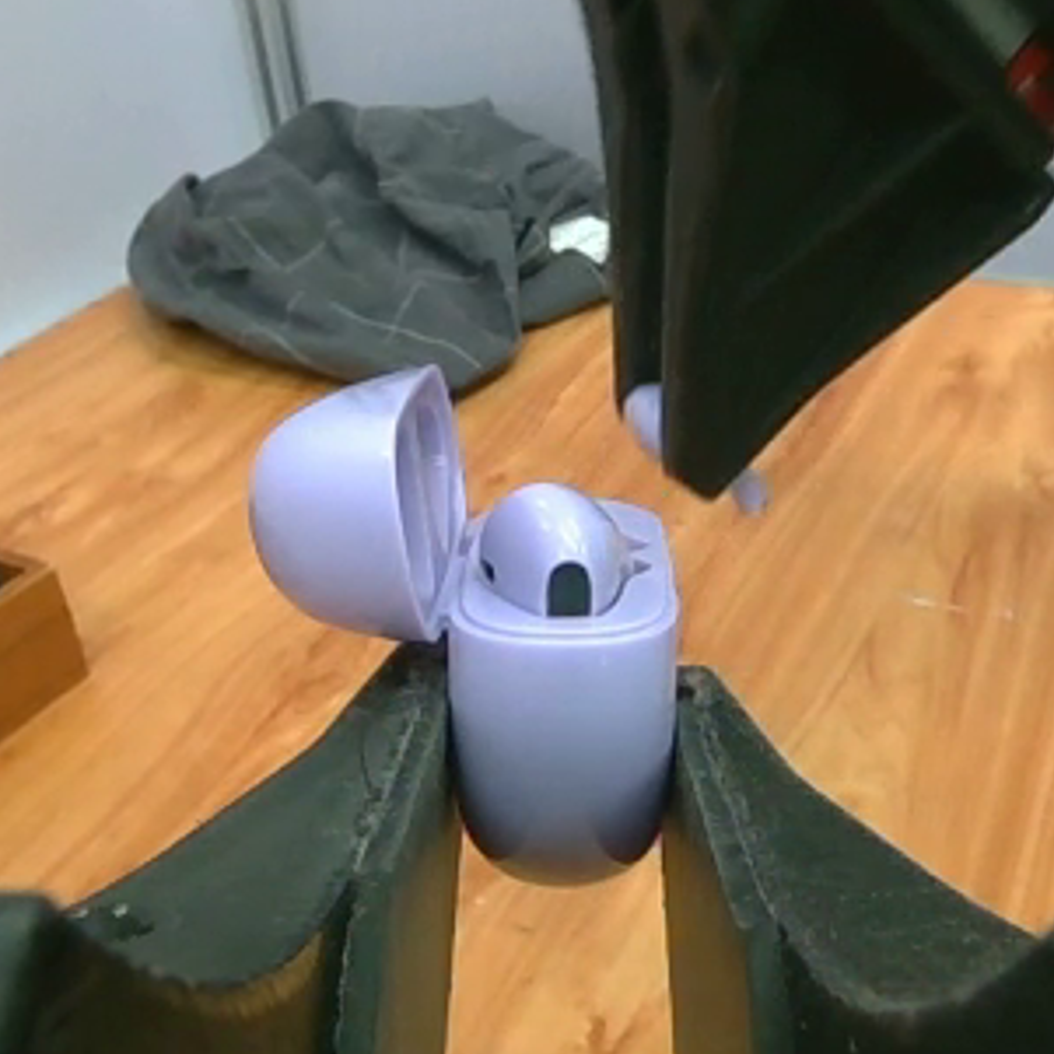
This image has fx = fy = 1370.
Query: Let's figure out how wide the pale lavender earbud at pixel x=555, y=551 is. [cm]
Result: 1.3 cm.
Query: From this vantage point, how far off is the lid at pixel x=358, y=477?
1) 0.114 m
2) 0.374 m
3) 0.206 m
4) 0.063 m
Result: 1
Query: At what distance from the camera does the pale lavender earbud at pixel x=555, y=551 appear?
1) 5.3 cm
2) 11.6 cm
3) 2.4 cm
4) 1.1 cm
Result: 2
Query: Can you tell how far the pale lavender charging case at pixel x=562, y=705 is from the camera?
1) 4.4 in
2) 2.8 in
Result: 1
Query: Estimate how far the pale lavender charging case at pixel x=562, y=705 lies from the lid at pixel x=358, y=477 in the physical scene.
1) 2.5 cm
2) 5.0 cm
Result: 1
